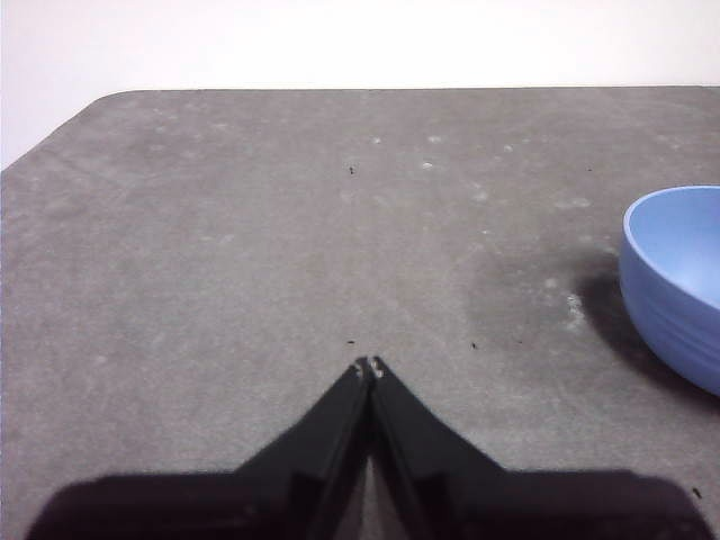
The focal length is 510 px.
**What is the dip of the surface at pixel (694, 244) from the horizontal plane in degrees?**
68

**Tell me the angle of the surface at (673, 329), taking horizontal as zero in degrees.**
74

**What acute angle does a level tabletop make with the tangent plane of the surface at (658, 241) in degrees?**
69

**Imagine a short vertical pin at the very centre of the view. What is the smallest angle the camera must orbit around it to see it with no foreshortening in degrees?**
35

